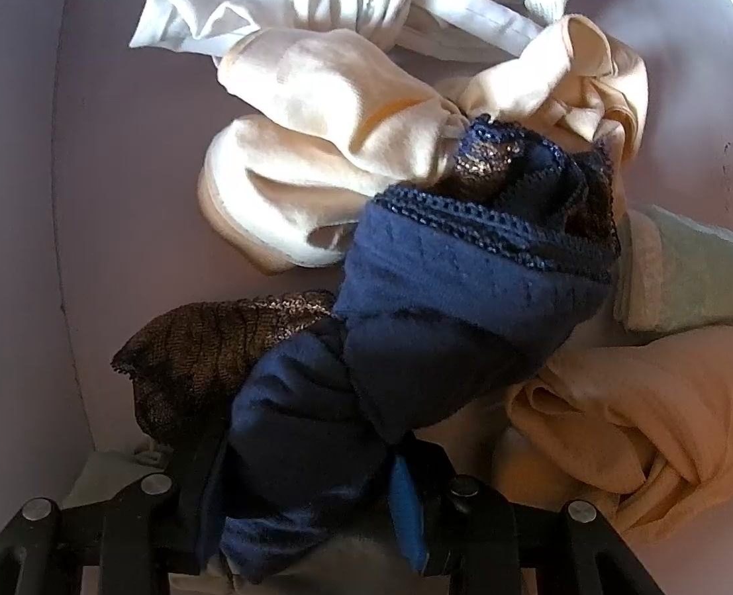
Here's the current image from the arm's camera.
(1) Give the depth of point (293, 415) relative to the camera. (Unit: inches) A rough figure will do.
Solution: 4 in
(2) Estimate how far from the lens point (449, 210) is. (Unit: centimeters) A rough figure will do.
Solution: 8 cm
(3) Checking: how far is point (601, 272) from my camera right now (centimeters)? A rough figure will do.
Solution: 8 cm
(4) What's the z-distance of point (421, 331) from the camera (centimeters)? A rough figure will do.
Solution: 9 cm
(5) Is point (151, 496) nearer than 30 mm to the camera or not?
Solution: no
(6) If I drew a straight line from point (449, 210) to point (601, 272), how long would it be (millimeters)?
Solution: 40 mm
